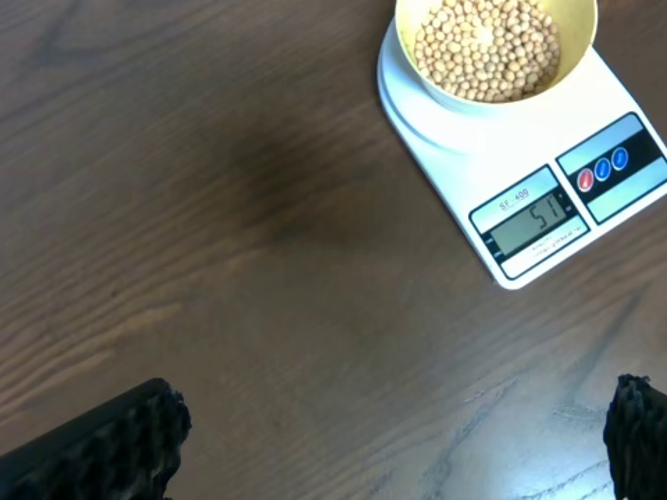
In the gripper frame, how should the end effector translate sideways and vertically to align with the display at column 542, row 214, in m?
Go 0.099 m right and 0.042 m down.

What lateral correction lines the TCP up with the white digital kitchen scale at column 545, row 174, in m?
About 0.101 m right.

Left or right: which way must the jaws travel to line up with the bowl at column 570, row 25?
right

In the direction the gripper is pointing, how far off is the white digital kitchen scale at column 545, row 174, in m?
Still 0.233 m.

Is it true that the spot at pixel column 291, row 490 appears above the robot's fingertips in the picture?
No.

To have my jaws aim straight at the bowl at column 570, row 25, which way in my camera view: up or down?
Up, in the camera frame.

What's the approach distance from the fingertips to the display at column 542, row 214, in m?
0.220 m ahead.

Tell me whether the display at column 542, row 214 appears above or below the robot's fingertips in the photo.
In the photo, the display at column 542, row 214 is above the robot's fingertips.

